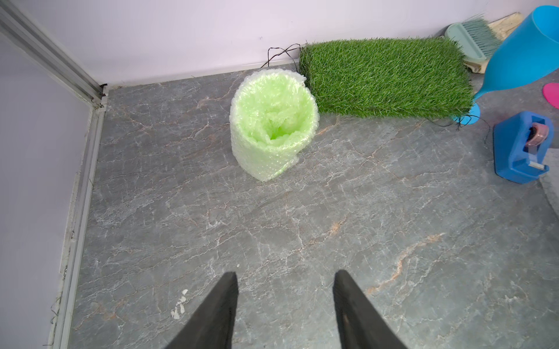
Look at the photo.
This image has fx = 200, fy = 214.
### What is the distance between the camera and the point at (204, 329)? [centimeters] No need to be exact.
About 6 cm

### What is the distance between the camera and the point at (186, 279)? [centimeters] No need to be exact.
About 31 cm

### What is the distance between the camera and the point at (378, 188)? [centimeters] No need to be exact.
About 36 cm

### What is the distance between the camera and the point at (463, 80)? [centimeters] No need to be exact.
About 39 cm

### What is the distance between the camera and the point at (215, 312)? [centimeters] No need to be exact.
About 7 cm

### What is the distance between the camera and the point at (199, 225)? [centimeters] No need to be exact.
About 33 cm

